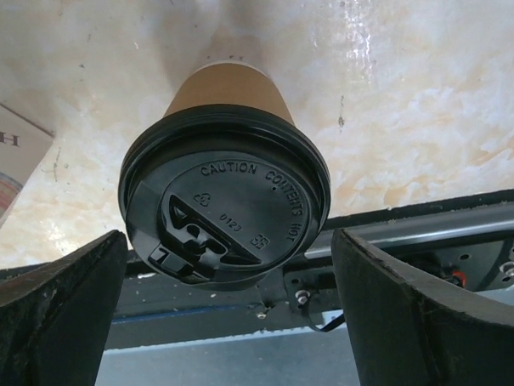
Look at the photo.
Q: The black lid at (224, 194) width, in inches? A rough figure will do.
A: Somewhere near 3 in.
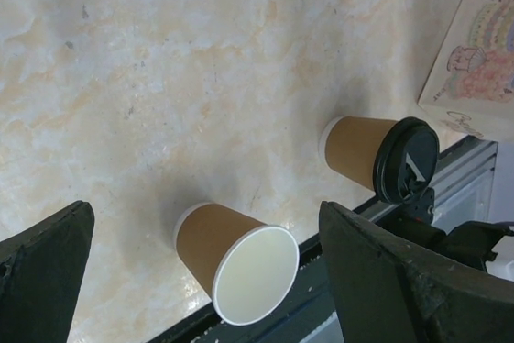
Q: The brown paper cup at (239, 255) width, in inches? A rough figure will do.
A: Somewhere near 3 in.
